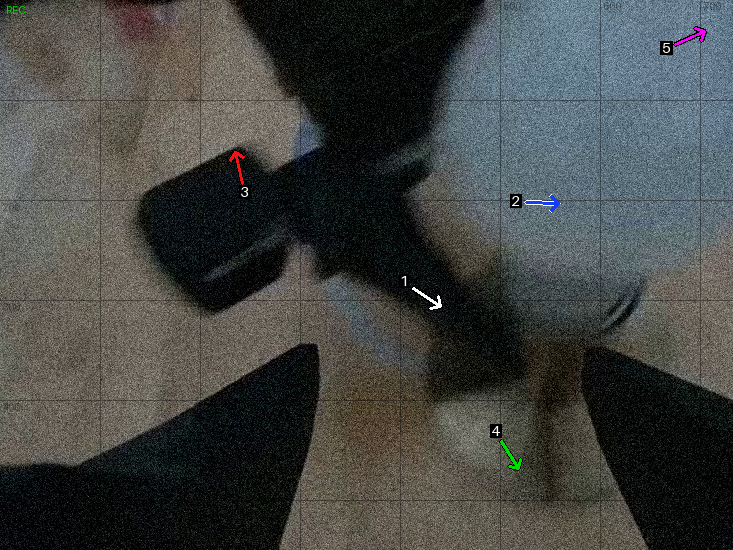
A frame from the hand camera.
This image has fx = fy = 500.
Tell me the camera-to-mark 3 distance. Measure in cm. 14.2
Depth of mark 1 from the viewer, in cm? 15.3
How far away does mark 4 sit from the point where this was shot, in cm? 17.9
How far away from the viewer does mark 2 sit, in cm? 8.8
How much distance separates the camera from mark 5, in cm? 7.4
